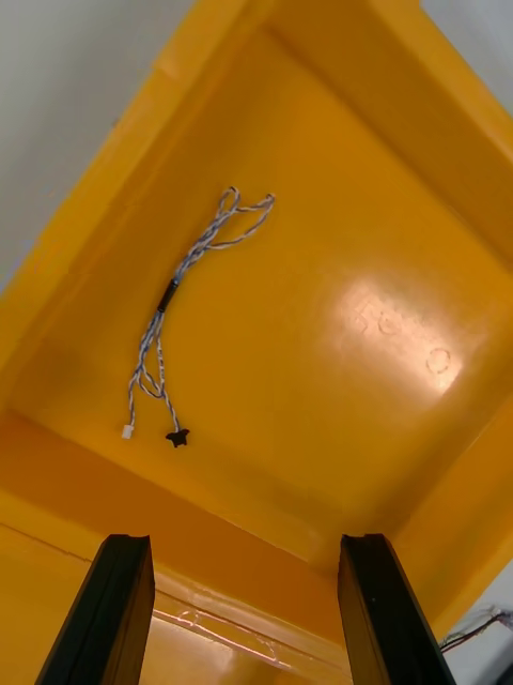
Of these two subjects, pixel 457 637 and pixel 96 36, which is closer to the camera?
pixel 96 36

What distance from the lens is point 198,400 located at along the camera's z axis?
27.7 centimetres

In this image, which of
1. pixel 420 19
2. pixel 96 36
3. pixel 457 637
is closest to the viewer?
pixel 420 19

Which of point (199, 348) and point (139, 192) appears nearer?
point (139, 192)

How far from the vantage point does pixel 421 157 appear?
25.3 cm

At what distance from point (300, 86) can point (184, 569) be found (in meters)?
0.28

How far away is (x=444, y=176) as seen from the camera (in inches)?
10.09

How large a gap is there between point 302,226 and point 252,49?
10.1 centimetres

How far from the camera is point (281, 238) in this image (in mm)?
261

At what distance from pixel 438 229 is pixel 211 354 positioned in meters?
0.17

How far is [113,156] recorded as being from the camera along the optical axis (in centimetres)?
17.5

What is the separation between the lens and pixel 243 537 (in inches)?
11.91

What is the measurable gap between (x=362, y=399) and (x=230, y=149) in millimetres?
187

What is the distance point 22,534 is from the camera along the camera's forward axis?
20.8 cm

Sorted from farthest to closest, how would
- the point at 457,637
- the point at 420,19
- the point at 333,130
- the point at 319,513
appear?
the point at 457,637
the point at 319,513
the point at 333,130
the point at 420,19

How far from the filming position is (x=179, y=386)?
272 millimetres

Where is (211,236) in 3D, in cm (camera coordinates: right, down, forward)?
(-2.1, -6.2, 24.9)

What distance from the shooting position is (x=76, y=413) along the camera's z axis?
264 millimetres

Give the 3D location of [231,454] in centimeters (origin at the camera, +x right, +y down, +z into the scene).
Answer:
(-1.1, 7.7, 29.1)

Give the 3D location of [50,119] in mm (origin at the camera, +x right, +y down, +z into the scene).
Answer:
(-105, -119, 223)

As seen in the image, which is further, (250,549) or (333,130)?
(250,549)

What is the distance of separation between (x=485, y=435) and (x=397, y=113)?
0.24 metres

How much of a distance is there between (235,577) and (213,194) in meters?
0.23
